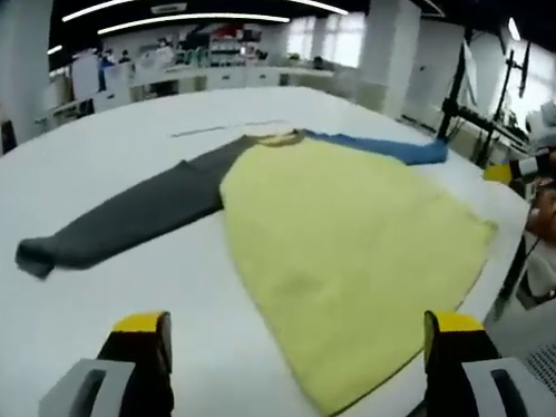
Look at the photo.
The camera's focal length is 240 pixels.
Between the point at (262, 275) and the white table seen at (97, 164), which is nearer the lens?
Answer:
the point at (262, 275)
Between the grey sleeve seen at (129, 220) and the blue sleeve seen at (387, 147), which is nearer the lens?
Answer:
the grey sleeve
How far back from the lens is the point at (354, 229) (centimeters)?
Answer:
25.4cm
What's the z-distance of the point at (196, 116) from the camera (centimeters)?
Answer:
59.4cm
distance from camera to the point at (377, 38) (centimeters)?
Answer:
331.3cm
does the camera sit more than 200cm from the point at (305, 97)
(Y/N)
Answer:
N
